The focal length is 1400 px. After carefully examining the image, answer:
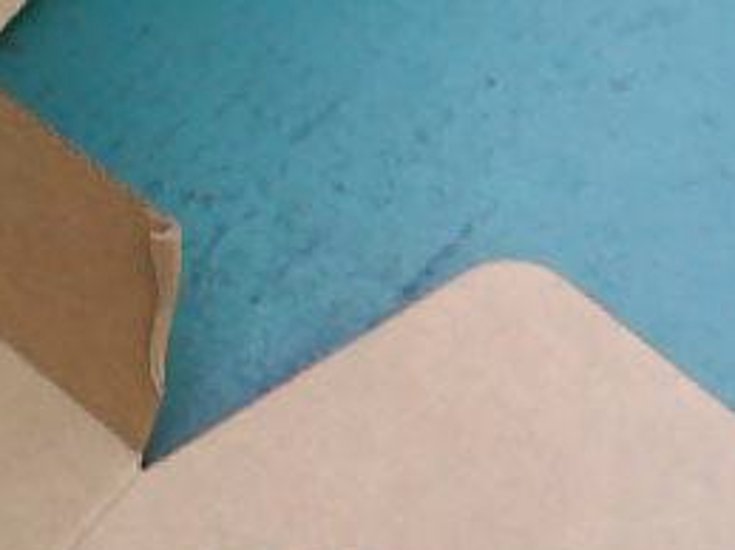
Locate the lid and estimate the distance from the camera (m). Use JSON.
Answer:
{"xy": [551, 506], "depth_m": 0.337}

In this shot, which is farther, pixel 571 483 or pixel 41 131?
pixel 571 483

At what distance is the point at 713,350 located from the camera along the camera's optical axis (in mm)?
347

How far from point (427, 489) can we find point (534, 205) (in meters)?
0.075

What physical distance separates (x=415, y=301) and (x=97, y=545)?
0.096 metres

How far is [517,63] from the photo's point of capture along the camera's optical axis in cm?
35.6

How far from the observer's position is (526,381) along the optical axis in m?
0.341

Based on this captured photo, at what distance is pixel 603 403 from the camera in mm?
342

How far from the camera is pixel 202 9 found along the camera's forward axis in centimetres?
35.2

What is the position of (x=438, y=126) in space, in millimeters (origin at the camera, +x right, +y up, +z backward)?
(17, 37, -351)

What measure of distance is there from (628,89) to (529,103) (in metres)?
0.025

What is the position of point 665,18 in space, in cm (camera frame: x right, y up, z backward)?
(7.4, 6.4, -36.1)

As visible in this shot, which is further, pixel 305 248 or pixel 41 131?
pixel 305 248

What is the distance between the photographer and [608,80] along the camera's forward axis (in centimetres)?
35.7

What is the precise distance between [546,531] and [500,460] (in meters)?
0.020

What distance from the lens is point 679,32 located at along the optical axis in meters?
0.360

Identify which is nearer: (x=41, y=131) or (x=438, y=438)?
(x=41, y=131)

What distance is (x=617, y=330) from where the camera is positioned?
34.5 centimetres
